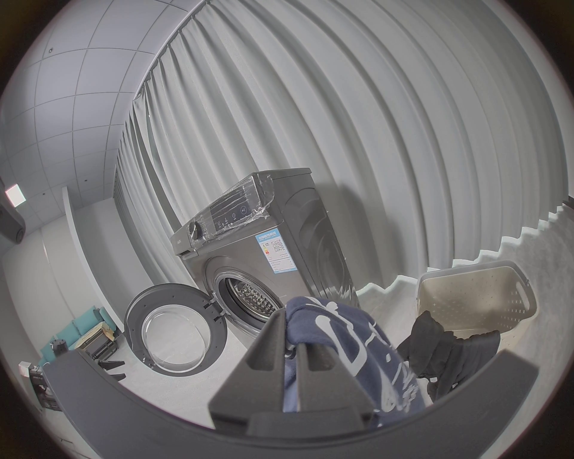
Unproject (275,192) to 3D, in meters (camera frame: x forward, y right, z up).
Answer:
(0.357, -0.029, 0.086)

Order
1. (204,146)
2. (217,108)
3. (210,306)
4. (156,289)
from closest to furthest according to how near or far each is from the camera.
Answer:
(156,289) → (210,306) → (217,108) → (204,146)

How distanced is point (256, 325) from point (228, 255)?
0.388 metres

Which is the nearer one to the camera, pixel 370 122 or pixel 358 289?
pixel 370 122

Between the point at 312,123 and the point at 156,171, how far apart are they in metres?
1.591

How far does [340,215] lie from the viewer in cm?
86.0

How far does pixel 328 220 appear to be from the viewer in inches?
26.28

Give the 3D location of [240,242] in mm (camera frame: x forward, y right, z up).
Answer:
(403, -126, -35)

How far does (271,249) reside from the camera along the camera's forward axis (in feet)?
1.205

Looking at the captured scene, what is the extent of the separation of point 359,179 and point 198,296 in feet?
3.040

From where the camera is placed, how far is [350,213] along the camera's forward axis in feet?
2.782

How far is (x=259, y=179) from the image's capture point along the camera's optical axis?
12.82 inches

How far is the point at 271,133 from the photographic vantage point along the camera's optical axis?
2.765 feet

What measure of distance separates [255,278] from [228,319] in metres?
0.413

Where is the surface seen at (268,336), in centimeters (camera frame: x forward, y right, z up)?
(6.4, -0.9, -5.0)

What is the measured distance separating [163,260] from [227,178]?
186.4 centimetres

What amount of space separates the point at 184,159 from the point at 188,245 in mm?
1060

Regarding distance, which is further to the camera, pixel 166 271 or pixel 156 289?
pixel 166 271

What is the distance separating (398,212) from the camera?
2.396 ft

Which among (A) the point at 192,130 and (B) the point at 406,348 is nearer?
(B) the point at 406,348

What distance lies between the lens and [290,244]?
355 mm

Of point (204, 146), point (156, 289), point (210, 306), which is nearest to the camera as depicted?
point (156, 289)

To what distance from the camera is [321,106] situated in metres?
0.633
